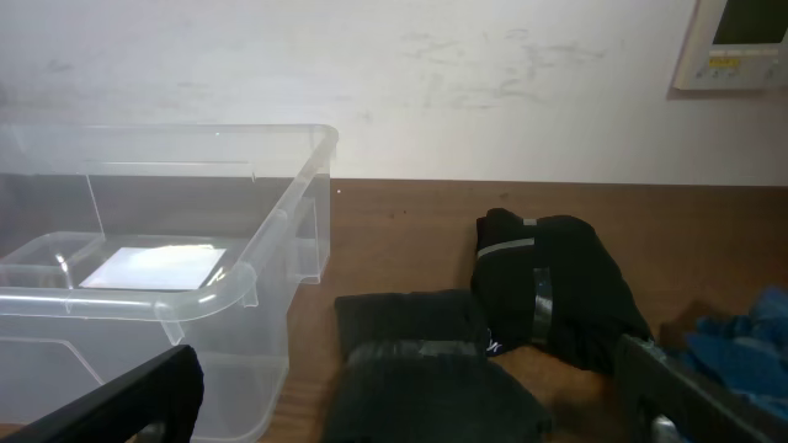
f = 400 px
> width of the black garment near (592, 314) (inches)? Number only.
5
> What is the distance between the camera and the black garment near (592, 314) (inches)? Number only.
12
